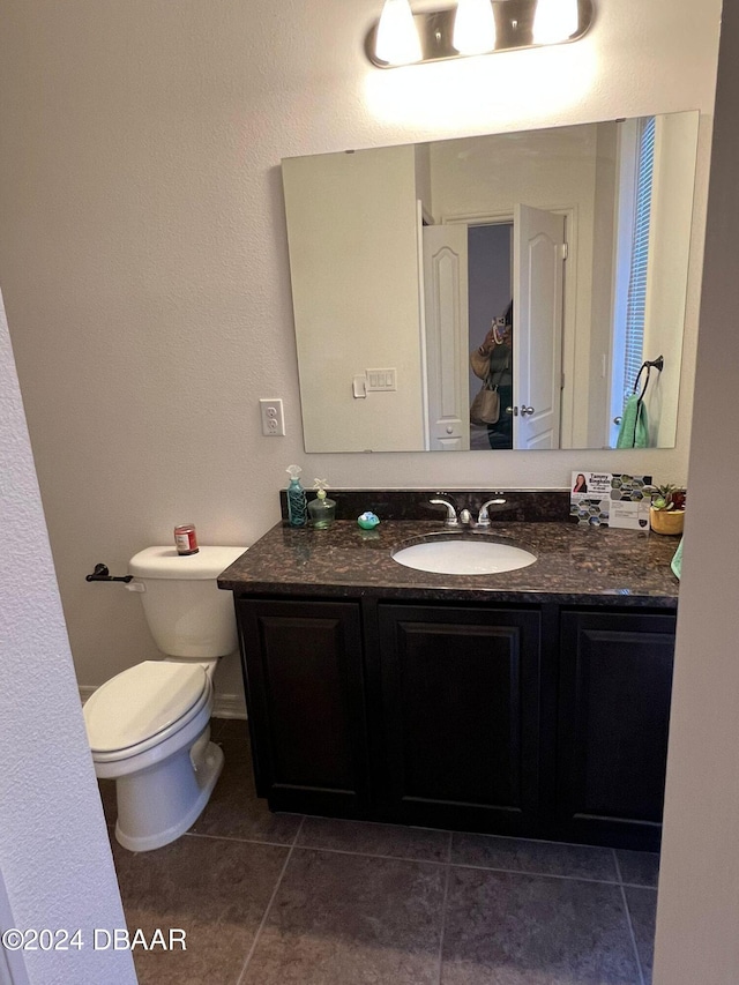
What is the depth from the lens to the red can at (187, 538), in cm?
204.3
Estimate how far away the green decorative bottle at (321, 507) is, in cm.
195.2
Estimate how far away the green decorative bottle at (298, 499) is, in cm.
197.8
